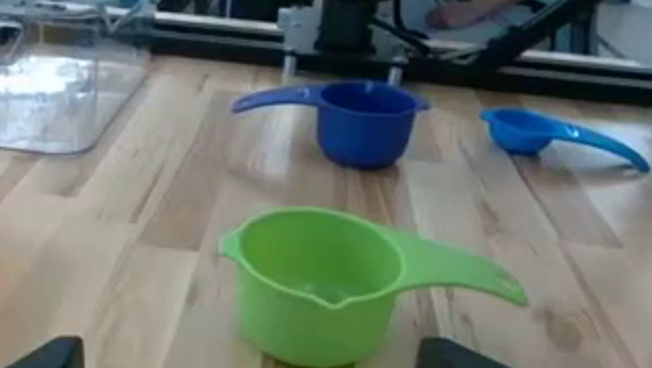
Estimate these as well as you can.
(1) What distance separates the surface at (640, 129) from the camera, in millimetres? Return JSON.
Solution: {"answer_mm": 689}
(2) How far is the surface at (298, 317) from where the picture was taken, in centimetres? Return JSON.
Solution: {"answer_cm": 28.6}
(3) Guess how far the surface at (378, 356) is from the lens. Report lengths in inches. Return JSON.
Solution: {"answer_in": 12.9}
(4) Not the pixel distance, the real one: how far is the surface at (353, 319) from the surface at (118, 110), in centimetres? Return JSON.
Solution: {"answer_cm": 35.2}
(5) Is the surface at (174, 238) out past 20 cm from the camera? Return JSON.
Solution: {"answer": true}
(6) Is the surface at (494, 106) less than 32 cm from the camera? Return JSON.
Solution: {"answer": false}
